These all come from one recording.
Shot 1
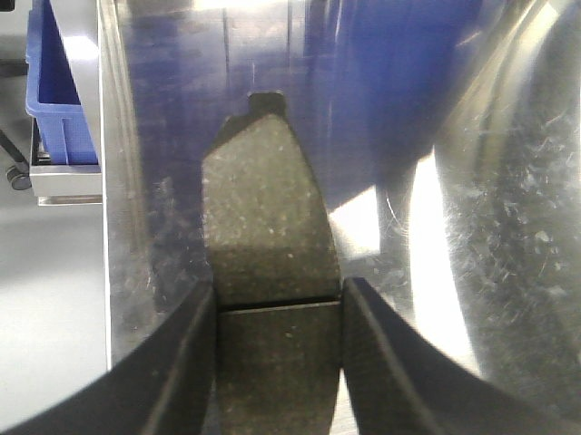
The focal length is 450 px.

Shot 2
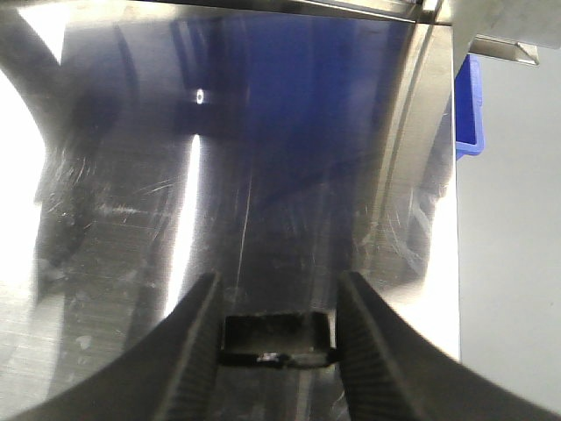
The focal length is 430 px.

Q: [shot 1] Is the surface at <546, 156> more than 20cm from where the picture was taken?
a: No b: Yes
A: b
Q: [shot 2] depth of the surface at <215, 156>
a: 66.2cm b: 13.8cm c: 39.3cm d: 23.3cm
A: c
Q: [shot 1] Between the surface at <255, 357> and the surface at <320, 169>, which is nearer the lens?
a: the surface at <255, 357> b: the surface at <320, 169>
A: a
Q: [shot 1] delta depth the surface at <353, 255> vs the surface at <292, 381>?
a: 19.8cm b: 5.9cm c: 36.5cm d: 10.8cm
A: a
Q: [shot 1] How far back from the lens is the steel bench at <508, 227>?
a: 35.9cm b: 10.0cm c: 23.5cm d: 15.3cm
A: a
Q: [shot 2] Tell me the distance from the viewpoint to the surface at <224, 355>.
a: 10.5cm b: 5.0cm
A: a
